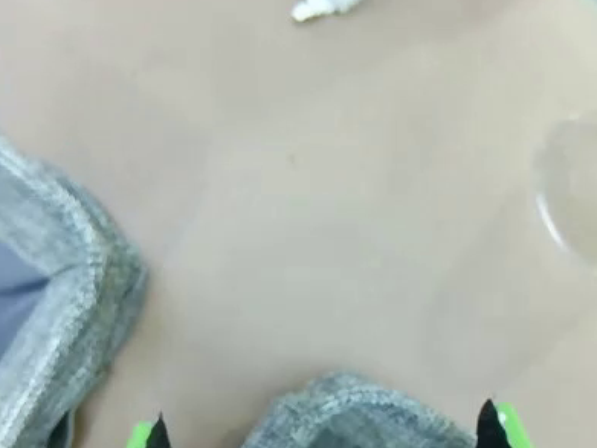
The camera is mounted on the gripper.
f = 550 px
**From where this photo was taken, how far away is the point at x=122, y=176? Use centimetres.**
25.1

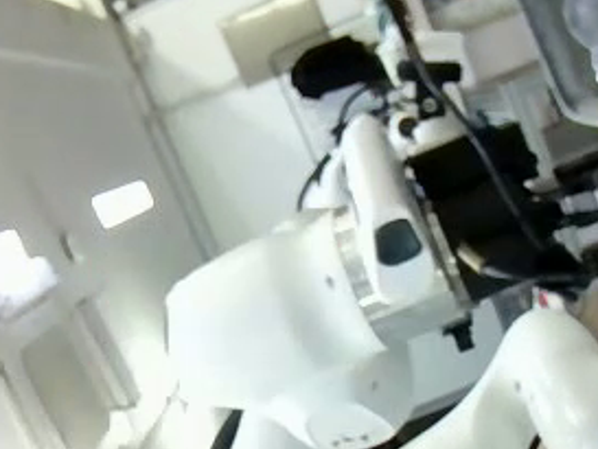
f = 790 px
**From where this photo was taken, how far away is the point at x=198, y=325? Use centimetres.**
44.9

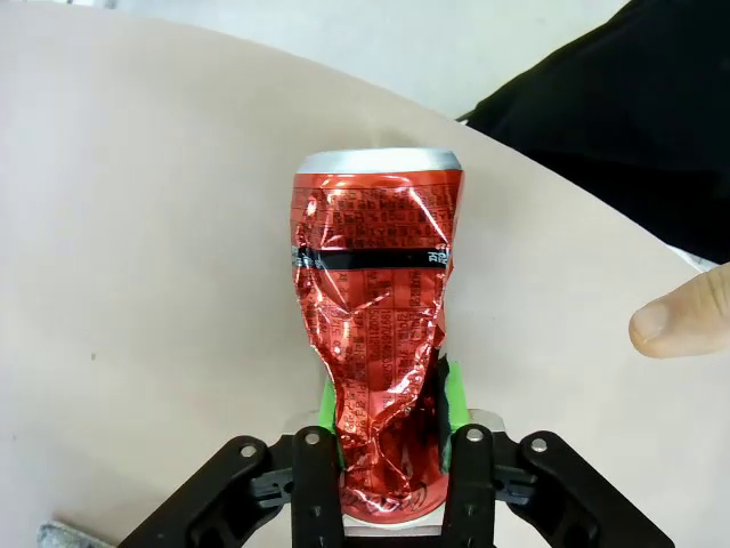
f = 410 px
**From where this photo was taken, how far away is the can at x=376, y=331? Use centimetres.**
11.5

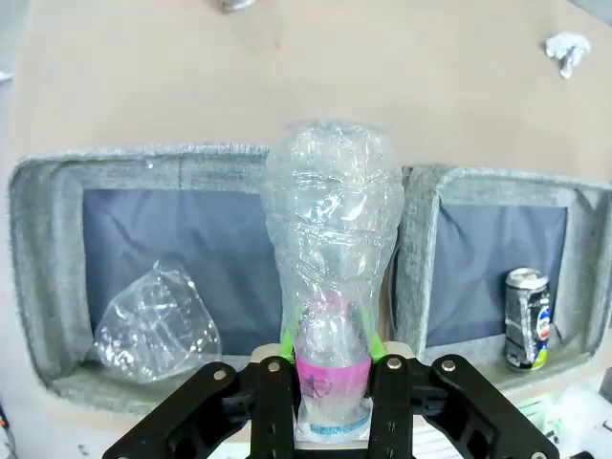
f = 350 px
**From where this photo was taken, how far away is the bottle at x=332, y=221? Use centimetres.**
10.5

